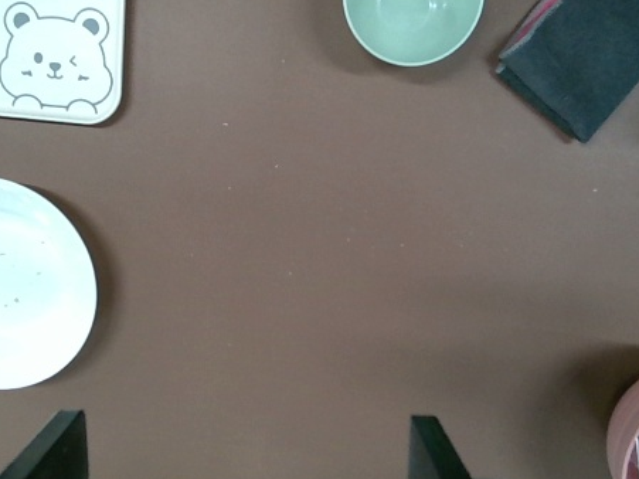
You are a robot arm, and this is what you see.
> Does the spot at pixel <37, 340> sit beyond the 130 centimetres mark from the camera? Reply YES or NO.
NO.
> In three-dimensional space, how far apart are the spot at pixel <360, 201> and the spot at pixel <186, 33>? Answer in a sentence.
The Euclidean distance from the spot at pixel <360, 201> to the spot at pixel <186, 33> measures 23.9 centimetres.
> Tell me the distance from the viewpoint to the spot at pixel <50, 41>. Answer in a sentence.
Seen from the camera, the spot at pixel <50, 41> lies at a depth of 52.1 centimetres.
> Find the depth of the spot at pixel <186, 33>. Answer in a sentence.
Relative to the camera, the spot at pixel <186, 33> sits at a depth of 52.4 centimetres.
